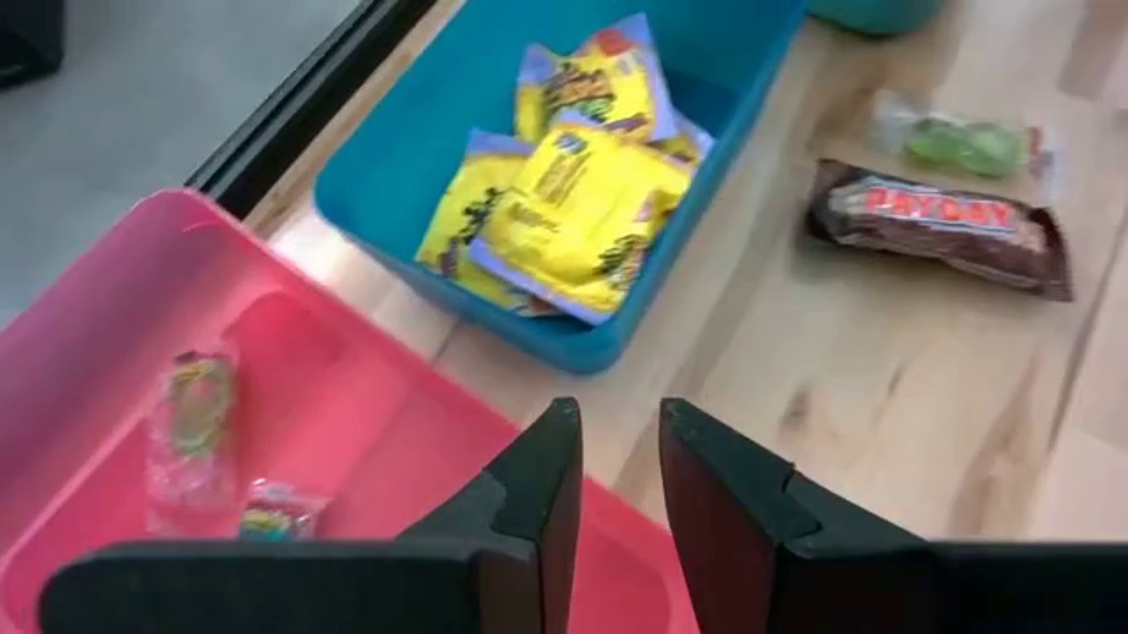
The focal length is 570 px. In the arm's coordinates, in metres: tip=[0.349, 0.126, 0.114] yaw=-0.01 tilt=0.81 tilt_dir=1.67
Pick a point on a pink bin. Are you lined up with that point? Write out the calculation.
Pink bin: at (326, 388)
Spot straight below the gripper: (631, 506)
Error right in the image ≈ -0.130 m
Error up in the image ≈ 0.052 m
Image right, in the arm's axes = (cos(yaw), sin(yaw)) = (cos(-0.01), sin(-0.01)) = (1.000, -0.010)
Image up, in the arm's axes = (-sin(yaw), cos(yaw)) = (0.010, 1.000)
Move = error right · image right + error up · image up = -0.130 · (1.000, -0.010) + 0.052 · (0.010, 1.000) = (-0.129, 0.053) m
Goal = tip + move = (0.349, 0.126) + (-0.129, 0.053) = (0.220, 0.179) m
Distance to move = √((-0.129)² + 0.053²) = 0.139 m
Lined up (within 0.02 m)? 0.139 ≥ 0.02, so no
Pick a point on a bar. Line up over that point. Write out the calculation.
Bar: at (943, 219)
Spot straight below the gripper: (631, 506)
Error right in the image ≈ 0.125 m
Error up in the image ≈ 0.101 m
Image right, in the arm's axes = (cos(yaw), sin(yaw)) = (cos(-0.01), sin(-0.01)) = (1.000, -0.010)
Image up, in the arm's axes = (-sin(yaw), cos(yaw)) = (0.010, 1.000)
Move = error right · image right + error up · image up = 0.125 · (1.000, -0.010) + 0.101 · (0.010, 1.000) = (0.126, 0.100) m
Goal = tip + move = (0.349, 0.126) + (0.126, 0.100) = (0.475, 0.226) m
Distance to move = √(0.126² + 0.100²) = 0.161 m
Lined up before the move (within 0.02 m)? 0.161 ≥ 0.02, so no
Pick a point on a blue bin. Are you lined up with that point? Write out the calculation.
Blue bin: at (564, 106)
Spot straight below the gripper: (631, 506)
Error right in the image ≈ -0.023 m
Error up in the image ≈ 0.173 m
Image right, in the arm's axes = (cos(yaw), sin(yaw)) = (cos(-0.01), sin(-0.01)) = (1.000, -0.010)
Image up, in the arm's axes = (-sin(yaw), cos(yaw)) = (0.010, 1.000)
Move = error right · image right + error up · image up = -0.023 · (1.000, -0.010) + 0.173 · (0.010, 1.000) = (-0.021, 0.173) m
Goal = tip + move = (0.349, 0.126) + (-0.021, 0.173) = (0.328, 0.299) m
Distance to move = √((-0.021)² + 0.173²) = 0.174 m
Lined up (within 0.02 m)? 0.174 ≥ 0.02, so no
